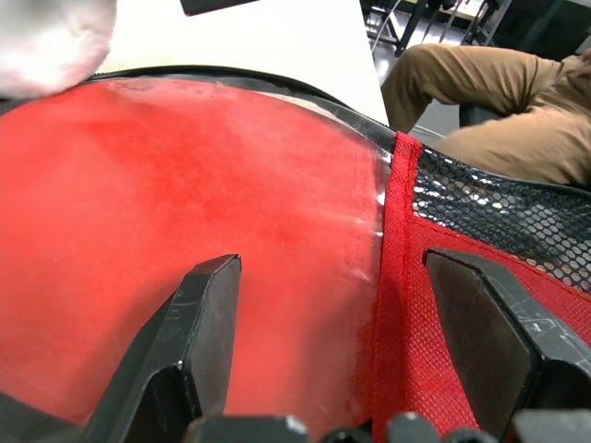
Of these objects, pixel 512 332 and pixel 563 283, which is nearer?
pixel 512 332

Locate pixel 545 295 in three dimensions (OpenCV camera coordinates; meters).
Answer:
(0.091, 0.025, 0.130)

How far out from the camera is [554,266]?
140 mm

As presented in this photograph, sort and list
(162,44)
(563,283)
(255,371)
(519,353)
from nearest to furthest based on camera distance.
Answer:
(519,353)
(255,371)
(563,283)
(162,44)

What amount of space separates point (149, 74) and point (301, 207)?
10.5 cm

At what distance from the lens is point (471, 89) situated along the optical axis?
908 mm

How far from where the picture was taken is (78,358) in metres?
0.093

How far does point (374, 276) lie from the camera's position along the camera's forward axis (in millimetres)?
122

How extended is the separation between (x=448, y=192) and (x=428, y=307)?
0.202 ft

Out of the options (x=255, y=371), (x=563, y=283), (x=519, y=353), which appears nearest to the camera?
(x=519, y=353)

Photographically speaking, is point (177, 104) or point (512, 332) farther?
point (177, 104)

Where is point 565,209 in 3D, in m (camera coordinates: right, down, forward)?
(0.120, -0.008, 0.158)

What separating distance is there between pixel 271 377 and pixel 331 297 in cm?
3.1

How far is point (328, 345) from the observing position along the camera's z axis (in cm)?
10.3

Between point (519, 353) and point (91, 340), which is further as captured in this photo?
point (91, 340)

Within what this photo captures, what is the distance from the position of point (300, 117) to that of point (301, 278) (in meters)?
0.091

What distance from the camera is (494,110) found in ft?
3.011

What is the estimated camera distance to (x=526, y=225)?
0.149 metres

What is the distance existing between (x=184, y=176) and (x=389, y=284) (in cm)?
8.3

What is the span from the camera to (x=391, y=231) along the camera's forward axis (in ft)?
0.444

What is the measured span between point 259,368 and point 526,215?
13.0cm

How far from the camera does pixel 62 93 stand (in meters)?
0.151

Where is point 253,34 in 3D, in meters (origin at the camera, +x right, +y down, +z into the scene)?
(-0.032, -0.146, 0.268)
